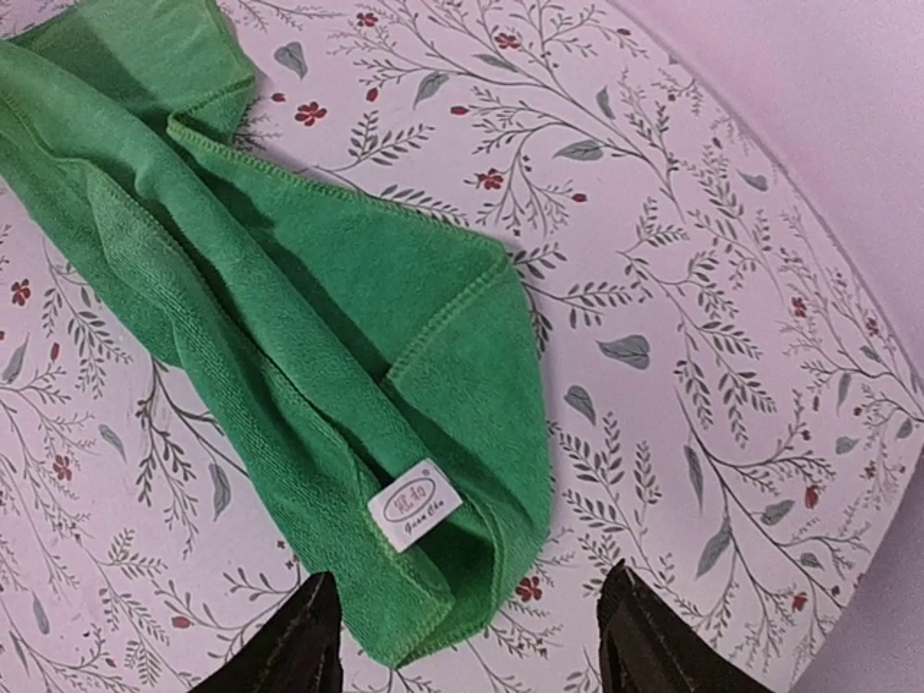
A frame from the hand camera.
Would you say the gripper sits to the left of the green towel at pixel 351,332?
no
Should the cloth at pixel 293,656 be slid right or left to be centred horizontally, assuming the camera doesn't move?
right
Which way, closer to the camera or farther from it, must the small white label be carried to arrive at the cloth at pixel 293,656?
closer
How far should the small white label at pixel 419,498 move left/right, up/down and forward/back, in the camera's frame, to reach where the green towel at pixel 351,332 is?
left by 3.4 centimeters, up by 6.8 centimeters, forward by 3.3 centimeters
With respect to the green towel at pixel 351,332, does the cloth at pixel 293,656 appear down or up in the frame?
down
